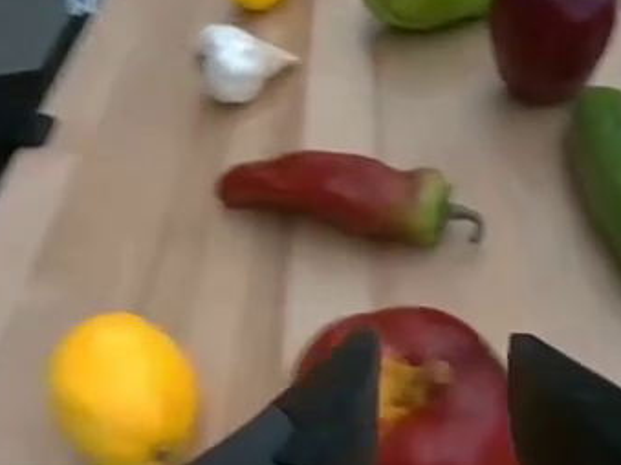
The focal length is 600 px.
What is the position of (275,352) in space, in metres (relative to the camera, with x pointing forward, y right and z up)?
(0.263, -0.014, -0.053)

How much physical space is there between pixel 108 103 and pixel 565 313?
320 millimetres

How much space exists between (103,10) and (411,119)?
29.8cm

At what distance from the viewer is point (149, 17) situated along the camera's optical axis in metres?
0.489

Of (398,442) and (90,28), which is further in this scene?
(90,28)

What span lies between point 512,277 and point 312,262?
0.096 m

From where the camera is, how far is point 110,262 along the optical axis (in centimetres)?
32.0

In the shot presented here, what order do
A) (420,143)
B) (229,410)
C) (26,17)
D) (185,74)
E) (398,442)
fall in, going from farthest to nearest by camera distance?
(26,17)
(185,74)
(420,143)
(229,410)
(398,442)

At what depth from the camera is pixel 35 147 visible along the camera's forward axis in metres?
0.400

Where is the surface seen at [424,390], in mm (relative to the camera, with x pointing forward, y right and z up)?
(152, 30, -41)

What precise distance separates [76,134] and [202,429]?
234mm

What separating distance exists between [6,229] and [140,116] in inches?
4.15

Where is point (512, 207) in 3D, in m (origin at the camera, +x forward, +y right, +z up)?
(0.290, 0.102, 0.013)

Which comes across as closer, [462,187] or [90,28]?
[462,187]

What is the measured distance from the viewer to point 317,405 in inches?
2.91

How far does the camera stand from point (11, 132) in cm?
40.5

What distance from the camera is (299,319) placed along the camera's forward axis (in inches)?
10.72

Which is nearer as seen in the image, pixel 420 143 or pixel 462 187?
pixel 462 187

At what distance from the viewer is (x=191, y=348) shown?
0.274 meters

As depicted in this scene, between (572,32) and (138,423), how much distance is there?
26.7cm

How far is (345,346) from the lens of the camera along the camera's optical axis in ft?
0.317

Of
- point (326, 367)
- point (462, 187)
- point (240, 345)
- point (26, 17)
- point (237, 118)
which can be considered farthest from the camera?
point (26, 17)

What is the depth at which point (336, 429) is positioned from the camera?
2.67 inches
